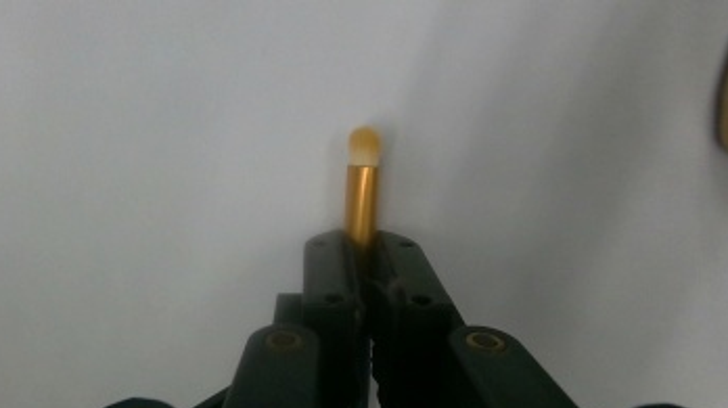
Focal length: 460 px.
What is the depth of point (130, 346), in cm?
11.5
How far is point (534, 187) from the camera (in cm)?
11.2
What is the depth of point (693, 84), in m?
0.108
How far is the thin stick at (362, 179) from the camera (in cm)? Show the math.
True size ≈ 2.8 cm
Endpoints: (359, 247), (365, 126)
Apparent size = √((365 − 359)² + (247 − 126)²) = 121 px
Distance from the camera = focal length × true size ÷ apparent size = 460 × 2.8 ÷ 121 = 10.6 cm
